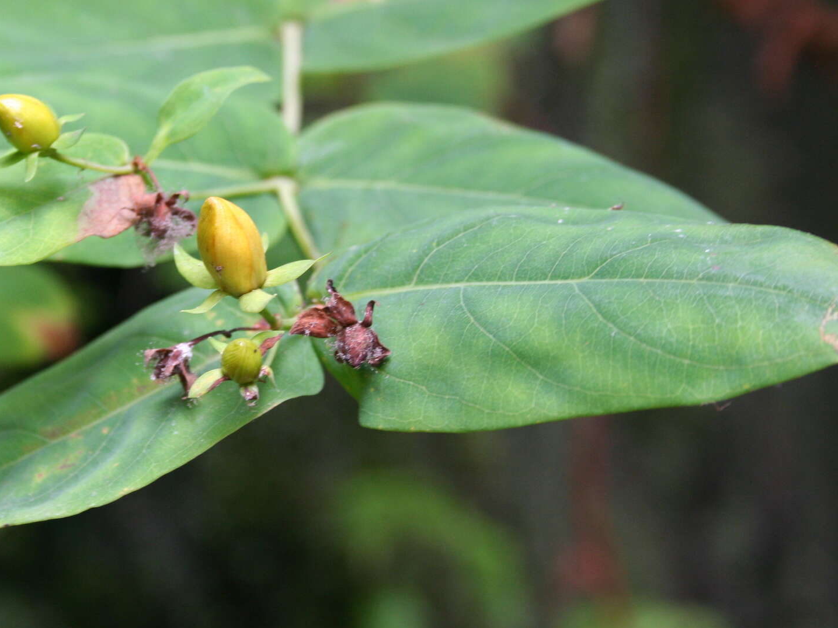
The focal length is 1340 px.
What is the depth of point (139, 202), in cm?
17.6
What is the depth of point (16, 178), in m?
0.17
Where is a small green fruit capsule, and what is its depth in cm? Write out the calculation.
Location: (230, 246)
Edge pixels: (211, 197), (247, 292)
Apparent size = √((247 - 211)² + (292 - 197)²) = 102 px
Actual size ≈ 1.2 cm
Depth = focal length · actual size / apparent size = 1340 · 1.2 / 102 = 15.8 cm
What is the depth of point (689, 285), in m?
0.15
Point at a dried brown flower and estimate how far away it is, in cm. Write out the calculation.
Location: (343, 330)
Edge pixels: (308, 307), (386, 358)
Apparent size = √((386 - 308)² + (358 - 307)²) = 93 px
Actual size ≈ 1.1 cm
Depth = focal length · actual size / apparent size = 1340 · 1.1 / 93 = 15.8 cm
